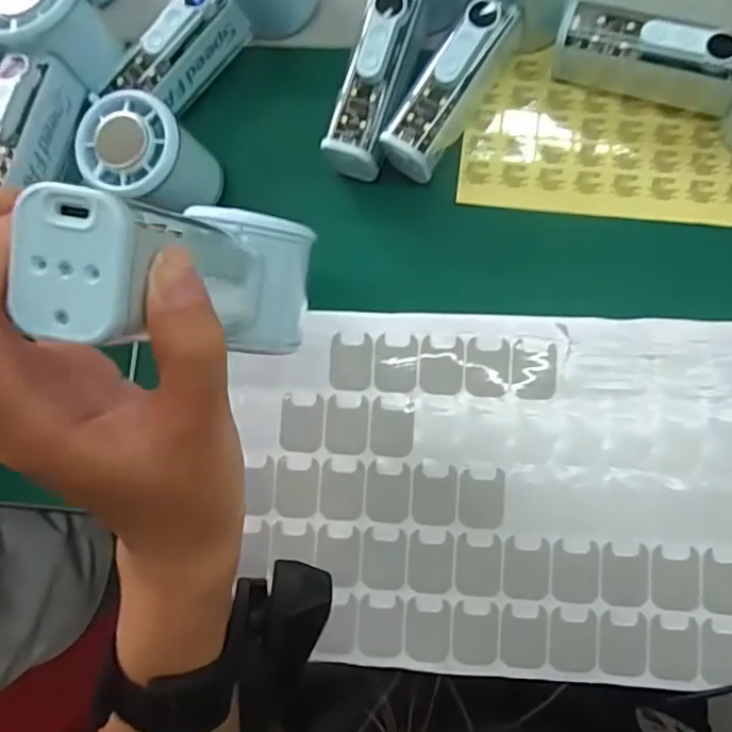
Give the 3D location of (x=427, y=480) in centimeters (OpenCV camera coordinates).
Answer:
(3.6, 6.6, 33.3)

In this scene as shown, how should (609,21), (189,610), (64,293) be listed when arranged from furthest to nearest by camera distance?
(609,21)
(189,610)
(64,293)

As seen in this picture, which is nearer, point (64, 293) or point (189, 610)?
point (64, 293)

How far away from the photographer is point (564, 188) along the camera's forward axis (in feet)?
1.130

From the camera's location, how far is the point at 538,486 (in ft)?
1.057

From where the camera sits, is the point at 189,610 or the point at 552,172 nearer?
the point at 189,610

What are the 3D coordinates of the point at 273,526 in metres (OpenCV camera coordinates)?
(-0.051, 0.093, 0.345)

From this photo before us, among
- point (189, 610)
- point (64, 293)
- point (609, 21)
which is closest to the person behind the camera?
point (64, 293)

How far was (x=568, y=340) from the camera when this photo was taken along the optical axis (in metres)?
0.327

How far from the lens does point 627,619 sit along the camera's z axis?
0.304 m

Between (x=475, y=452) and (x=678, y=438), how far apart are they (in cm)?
11.4

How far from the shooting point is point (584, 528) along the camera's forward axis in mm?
315

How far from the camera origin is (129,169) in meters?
0.327

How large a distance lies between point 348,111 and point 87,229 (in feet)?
0.710

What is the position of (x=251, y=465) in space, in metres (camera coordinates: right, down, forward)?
(-0.065, 0.059, 0.352)

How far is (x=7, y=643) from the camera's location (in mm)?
497

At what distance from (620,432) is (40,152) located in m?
0.353

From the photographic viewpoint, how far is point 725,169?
328 millimetres

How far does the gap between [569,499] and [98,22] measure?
1.267 ft

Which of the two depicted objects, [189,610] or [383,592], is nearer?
[189,610]

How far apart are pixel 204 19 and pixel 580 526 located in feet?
1.170

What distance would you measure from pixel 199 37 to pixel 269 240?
177 millimetres

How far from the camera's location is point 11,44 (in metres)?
0.344
